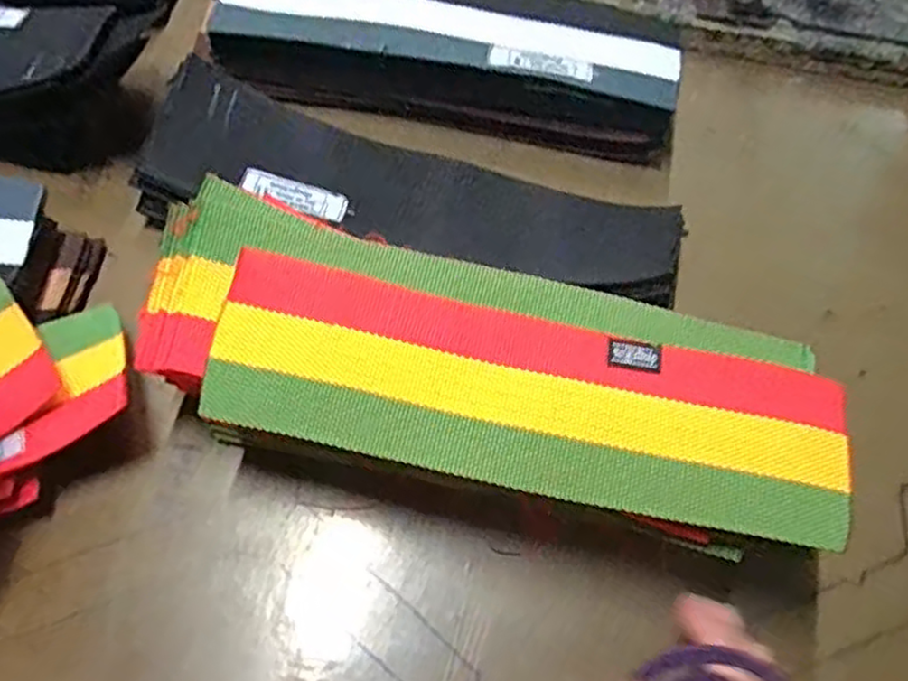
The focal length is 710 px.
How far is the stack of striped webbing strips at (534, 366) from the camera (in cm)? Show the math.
Opposite edges: (149, 288), (851, 485)
Real span ≈ 32.0 cm
Apparent span = √((851 - 149)² + (485 - 288)²) = 729 px
Depth = focal length · real span / apparent span = 710 · 32.0 / 729 = 31.2 cm
